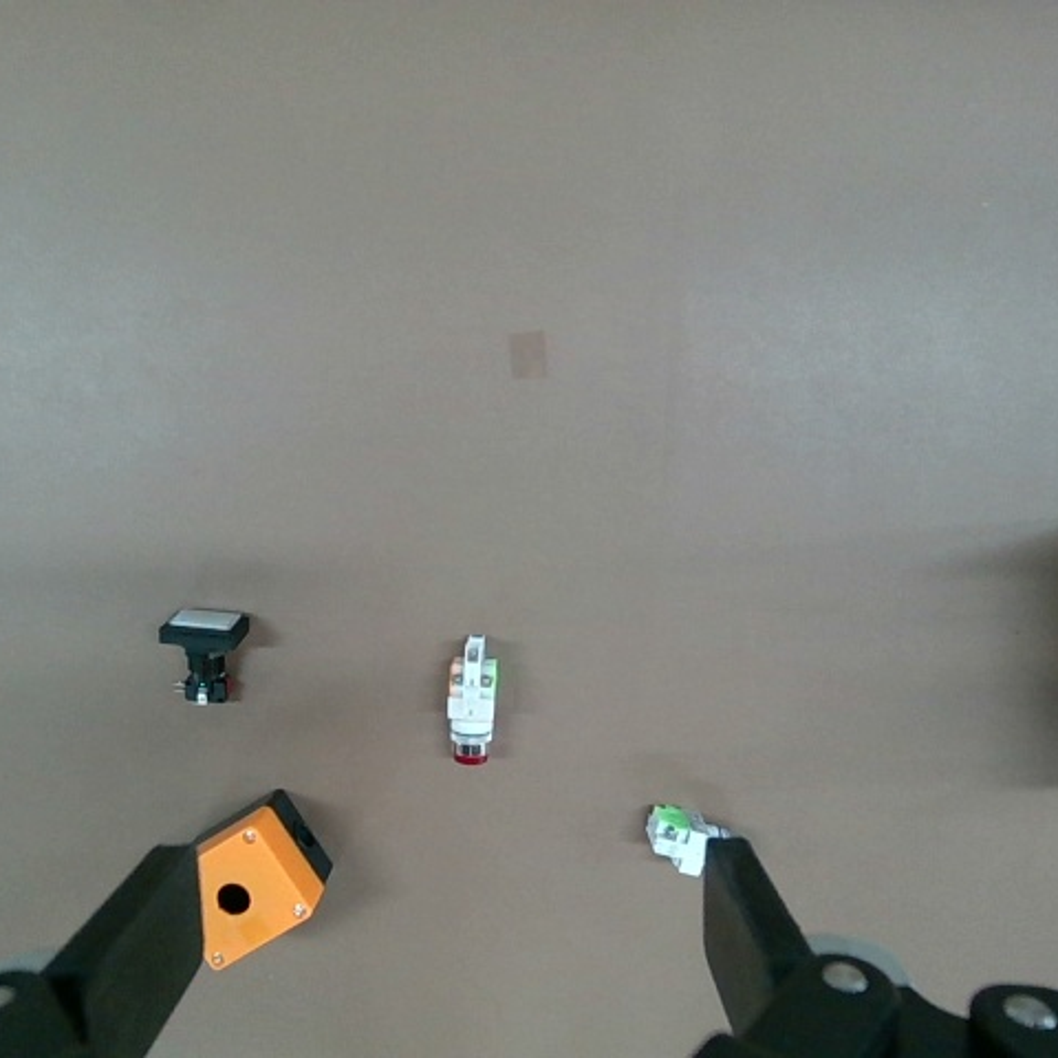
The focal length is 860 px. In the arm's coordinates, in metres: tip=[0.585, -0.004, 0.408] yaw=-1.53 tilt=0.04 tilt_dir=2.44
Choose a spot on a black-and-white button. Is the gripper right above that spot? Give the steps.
Black-and-white button: at (203, 653)
Where the gripper would land: (514, 558)
Error right in the picture: about -0.202 m
Error up in the picture: about -0.056 m
Picture right, in the arm's axes = (cos(yaw), sin(yaw)) = (cos(-1.53), sin(-1.53)) = (0.041, -0.999)
Picture up, in the arm's axes = (-sin(yaw), cos(yaw)) = (0.999, 0.041)
Move = error right * picture right + error up * picture up = -0.202 * (0.041, -0.999) + (-0.056) * (0.999, 0.041) = (-0.064, 0.200) m
Goal = tip + move = (0.585, -0.004) + (-0.064, 0.200) = (0.521, 0.196) m
Distance to move = sqrt((-0.064)^2 + 0.200^2) = 0.210 m
Lined up (within 0.02 m)? 0.210 >= 0.02, so no
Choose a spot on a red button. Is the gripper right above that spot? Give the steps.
Red button: at (468, 702)
Where the gripper would land: (514, 558)
Error right in the picture: about -0.030 m
Error up in the picture: about -0.088 m
Picture right, in the arm's axes = (cos(yaw), sin(yaw)) = (cos(-1.53), sin(-1.53)) = (0.041, -0.999)
Picture up, in the arm's axes = (-sin(yaw), cos(yaw)) = (0.999, 0.041)
Move = error right * picture right + error up * picture up = -0.030 * (0.041, -0.999) + (-0.088) * (0.999, 0.041) = (-0.089, 0.026) m
Goal = tip + move = (0.585, -0.004) + (-0.089, 0.026) = (0.496, 0.022) m
Distance to move = sqrt((-0.089)^2 + 0.026^2) = 0.093 m
Lined up (within 0.02 m)? 0.093 >= 0.02, so no
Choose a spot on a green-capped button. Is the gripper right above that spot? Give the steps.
Green-capped button: at (682, 834)
Where the gripper would land: (514, 558)
Error right in the picture: about 0.109 m
Error up in the picture: about -0.180 m
Picture right, in the arm's axes = (cos(yaw), sin(yaw)) = (cos(-1.53), sin(-1.53)) = (0.041, -0.999)
Picture up, in the arm's axes = (-sin(yaw), cos(yaw)) = (0.999, 0.041)
Move = error right * picture right + error up * picture up = 0.109 * (0.041, -0.999) + (-0.180) * (0.999, 0.041) = (-0.175, -0.116) m
Goal = tip + move = (0.585, -0.004) + (-0.175, -0.116) = (0.410, -0.120) m
Distance to move = sqrt((-0.175)^2 + (-0.116)^2) = 0.210 m
Lined up (within 0.02 m)? 0.210 >= 0.02, so no
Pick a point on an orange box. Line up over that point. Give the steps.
Orange box: at (261, 882)
Where the gripper would land: (514, 558)
Error right in the picture: about -0.161 m
Error up in the picture: about -0.195 m
Picture right, in the arm's axes = (cos(yaw), sin(yaw)) = (cos(-1.53), sin(-1.53)) = (0.041, -0.999)
Picture up, in the arm's axes = (-sin(yaw), cos(yaw)) = (0.999, 0.041)
Move = error right * picture right + error up * picture up = -0.161 * (0.041, -0.999) + (-0.195) * (0.999, 0.041) = (-0.201, 0.153) m
Goal = tip + move = (0.585, -0.004) + (-0.201, 0.153) = (0.384, 0.149) m
Distance to move = sqrt((-0.201)^2 + 0.153^2) = 0.253 m
Lined up before the move (within 0.02 m)? 0.253 >= 0.02, so no
